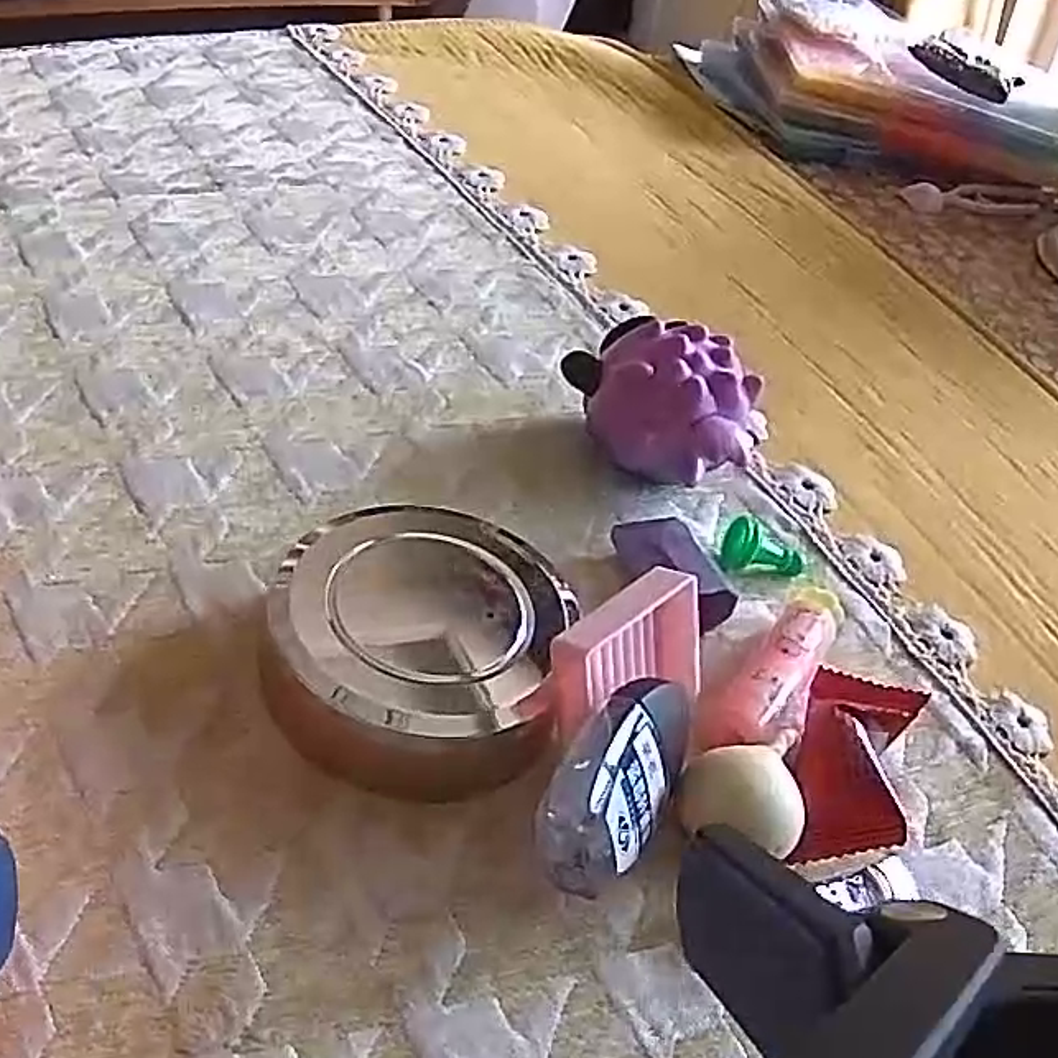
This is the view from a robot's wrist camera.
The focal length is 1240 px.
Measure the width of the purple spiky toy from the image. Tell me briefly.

4.9 cm wide.

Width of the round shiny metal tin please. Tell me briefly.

Looks like 6.6 cm.

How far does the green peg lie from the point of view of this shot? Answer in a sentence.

It's about 34.1 cm away.

